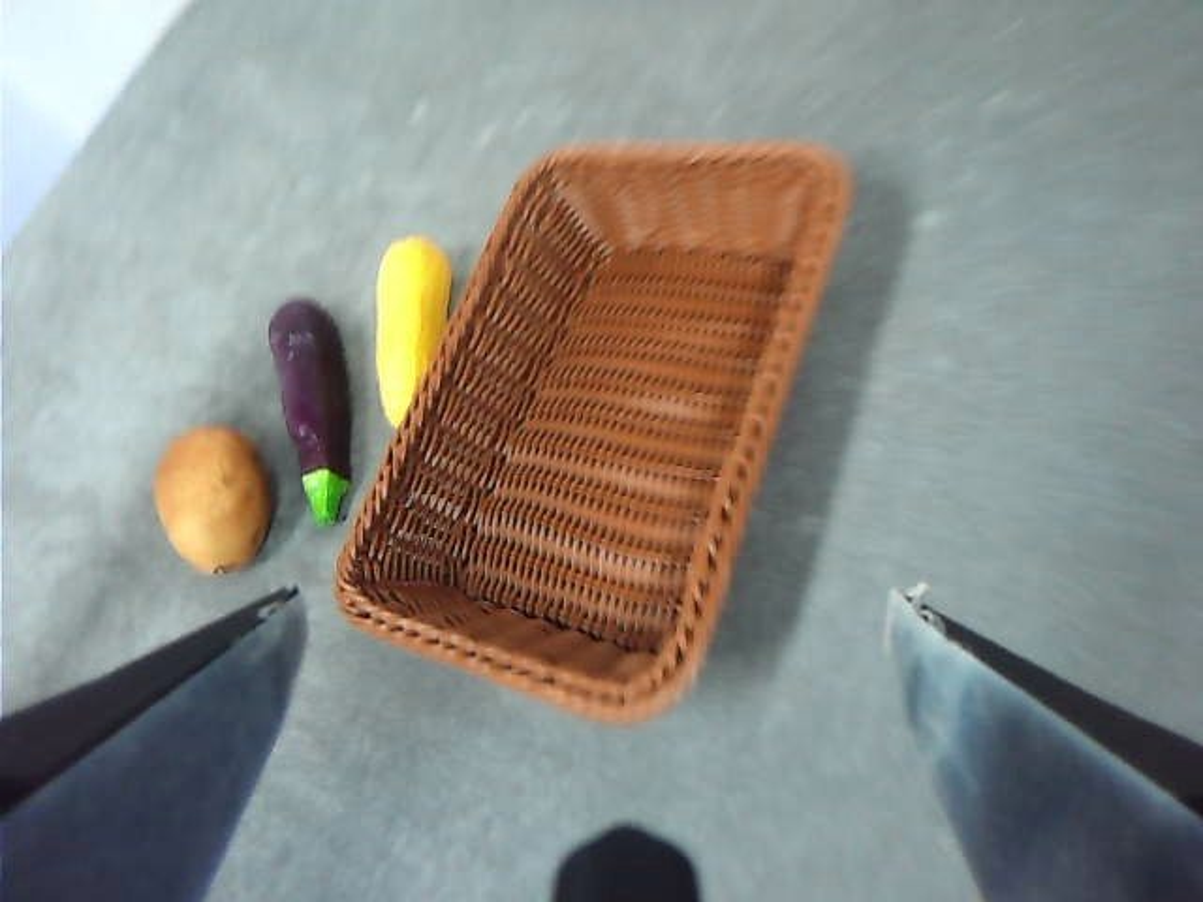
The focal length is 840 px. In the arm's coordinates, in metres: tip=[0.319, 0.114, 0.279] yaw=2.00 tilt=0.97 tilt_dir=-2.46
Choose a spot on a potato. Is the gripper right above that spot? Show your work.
Potato: at (211, 480)
Spot straight below the gripper: (833, 836)
Offset right in the picture ~ -0.318 m
Offset up in the picture ~ 0.191 m
Picture right, in the arm's axes = (cos(yaw), sin(yaw)) = (cos(2.00), sin(2.00)) = (-0.416, 0.909)
Picture up, in the arm's axes = (-sin(yaw), cos(yaw)) = (-0.909, -0.416)
Move = offset right * picture right + offset up * picture up = -0.318 * (-0.416, 0.909) + 0.191 * (-0.909, -0.416) = (-0.041, -0.369) m
Goal = tip + move = (0.319, 0.114) + (-0.041, -0.369) = (0.278, -0.255) m
Length of the move = sqrt((-0.041)**2 + (-0.369)**2) = 0.371 m
Lined up (within 0.02 m)? 0.371 >= 0.02, so no
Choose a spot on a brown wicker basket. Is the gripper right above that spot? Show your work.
Brown wicker basket: at (546, 536)
Spot straight below the gripper: (833, 836)
Offset right in the picture ~ -0.127 m
Offset up in the picture ~ 0.145 m
Picture right, in the arm's axes = (cos(yaw), sin(yaw)) = (cos(2.00), sin(2.00)) = (-0.416, 0.909)
Picture up, in the arm's axes = (-sin(yaw), cos(yaw)) = (-0.909, -0.416)
Move = offset right * picture right + offset up * picture up = -0.127 * (-0.416, 0.909) + 0.145 * (-0.909, -0.416) = (-0.079, -0.176) m
Goal = tip + move = (0.319, 0.114) + (-0.079, -0.176) = (0.240, -0.062) m
Length of the move = sqrt((-0.079)**2 + (-0.176)**2) = 0.193 m
Lined up (within 0.02 m)? 0.193 >= 0.02, so no
